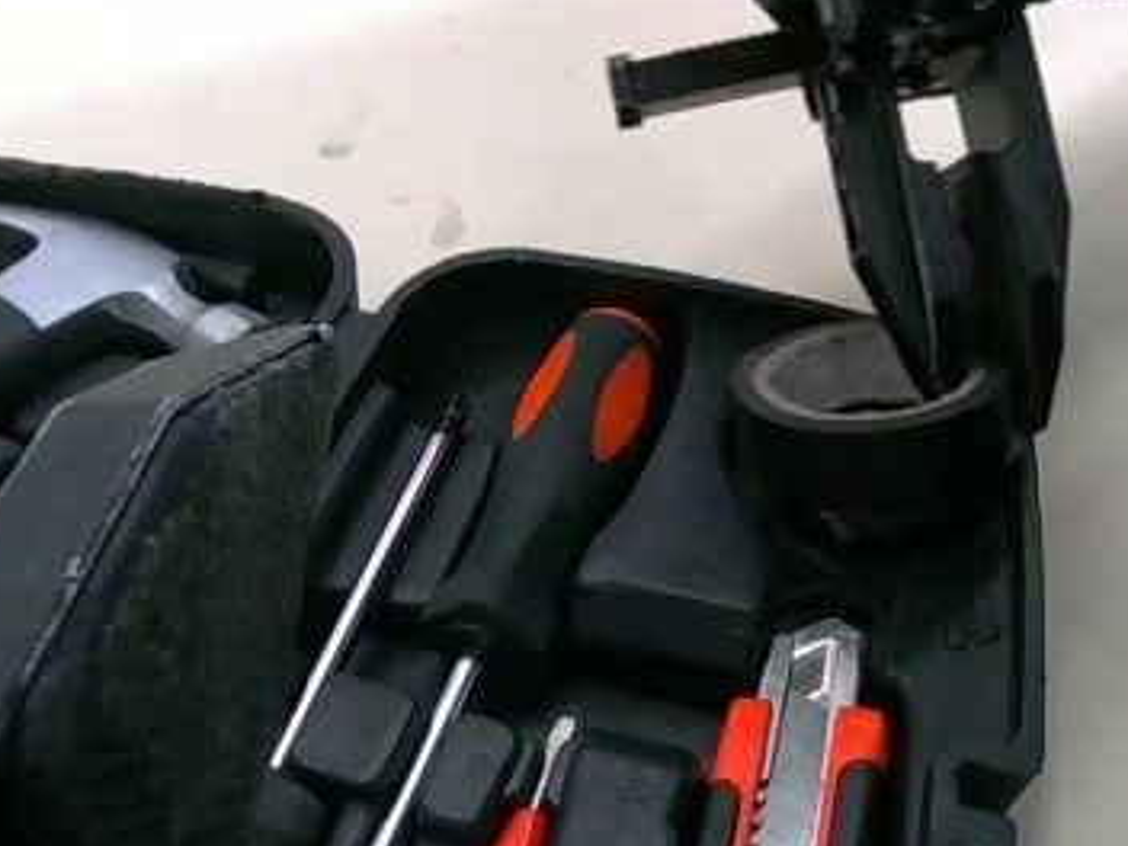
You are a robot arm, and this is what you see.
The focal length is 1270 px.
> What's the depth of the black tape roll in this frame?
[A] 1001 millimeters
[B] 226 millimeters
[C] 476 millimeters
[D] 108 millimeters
B
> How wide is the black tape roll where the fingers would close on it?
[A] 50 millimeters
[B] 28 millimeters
A
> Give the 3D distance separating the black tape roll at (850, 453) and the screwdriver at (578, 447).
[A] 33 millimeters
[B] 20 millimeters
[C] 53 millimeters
C
